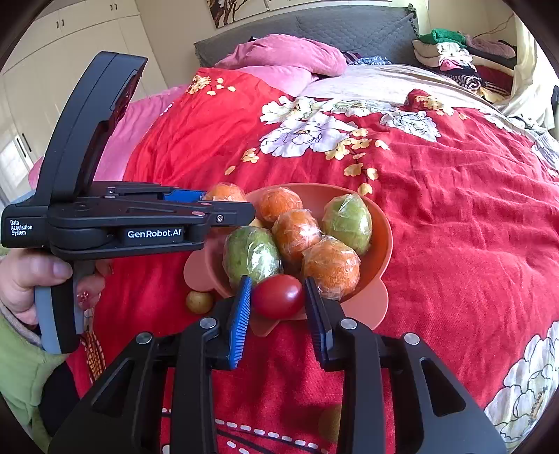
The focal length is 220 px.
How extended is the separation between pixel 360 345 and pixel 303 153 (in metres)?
0.250

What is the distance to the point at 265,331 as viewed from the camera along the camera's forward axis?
0.394 ft

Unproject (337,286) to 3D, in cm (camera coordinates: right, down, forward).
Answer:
(3.6, 3.3, 12.1)

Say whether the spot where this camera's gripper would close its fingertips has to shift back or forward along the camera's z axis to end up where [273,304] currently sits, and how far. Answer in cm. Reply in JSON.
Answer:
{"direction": "back", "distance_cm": 2.6}

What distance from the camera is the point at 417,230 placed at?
15.1 cm

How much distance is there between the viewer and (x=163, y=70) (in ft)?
6.149

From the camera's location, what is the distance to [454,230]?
5.29 inches

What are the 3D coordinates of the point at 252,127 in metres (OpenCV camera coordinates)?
(-0.050, -0.209, 0.401)

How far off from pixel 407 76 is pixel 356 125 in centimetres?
78.5

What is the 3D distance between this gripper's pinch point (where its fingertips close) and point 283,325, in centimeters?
2.6

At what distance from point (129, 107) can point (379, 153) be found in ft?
1.657

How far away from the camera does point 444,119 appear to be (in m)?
0.246

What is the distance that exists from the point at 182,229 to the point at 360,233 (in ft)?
0.367

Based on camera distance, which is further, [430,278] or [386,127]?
[386,127]

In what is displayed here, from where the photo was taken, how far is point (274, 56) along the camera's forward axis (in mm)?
624

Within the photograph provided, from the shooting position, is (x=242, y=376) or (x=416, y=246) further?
(x=416, y=246)

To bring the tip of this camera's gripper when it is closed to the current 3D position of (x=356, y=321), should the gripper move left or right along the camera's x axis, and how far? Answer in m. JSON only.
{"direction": "right", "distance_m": 0.030}

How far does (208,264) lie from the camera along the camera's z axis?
0.169 meters

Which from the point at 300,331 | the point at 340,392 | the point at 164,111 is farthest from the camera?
the point at 164,111

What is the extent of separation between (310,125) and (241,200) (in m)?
0.226

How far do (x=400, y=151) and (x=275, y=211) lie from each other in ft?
0.575

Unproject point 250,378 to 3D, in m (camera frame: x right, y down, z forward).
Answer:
(-0.017, 0.095, 0.113)

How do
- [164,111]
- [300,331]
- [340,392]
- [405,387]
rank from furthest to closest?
[164,111], [300,331], [340,392], [405,387]

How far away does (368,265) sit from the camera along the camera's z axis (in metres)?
0.135

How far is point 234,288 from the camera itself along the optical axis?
0.148 metres

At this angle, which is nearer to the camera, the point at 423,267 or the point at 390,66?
the point at 423,267

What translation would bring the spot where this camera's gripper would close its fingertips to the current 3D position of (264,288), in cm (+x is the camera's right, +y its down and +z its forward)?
(-0.8, -0.6, -2.1)
